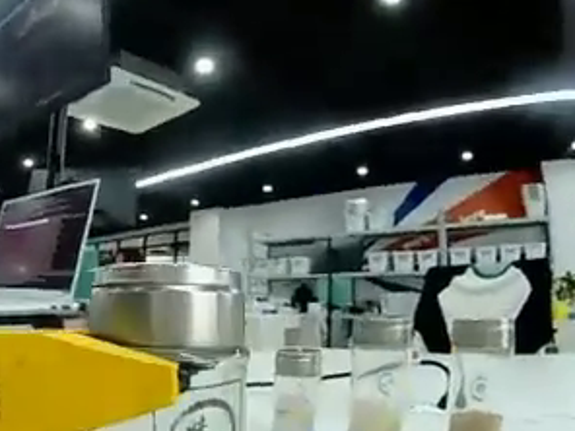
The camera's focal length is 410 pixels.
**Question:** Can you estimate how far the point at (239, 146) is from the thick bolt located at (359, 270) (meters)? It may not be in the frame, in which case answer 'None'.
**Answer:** None

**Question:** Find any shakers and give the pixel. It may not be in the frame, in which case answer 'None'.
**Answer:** (381, 397)

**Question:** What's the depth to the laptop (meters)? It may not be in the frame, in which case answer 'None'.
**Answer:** 0.71 metres

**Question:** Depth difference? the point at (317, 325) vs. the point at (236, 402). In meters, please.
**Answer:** 4.26 metres

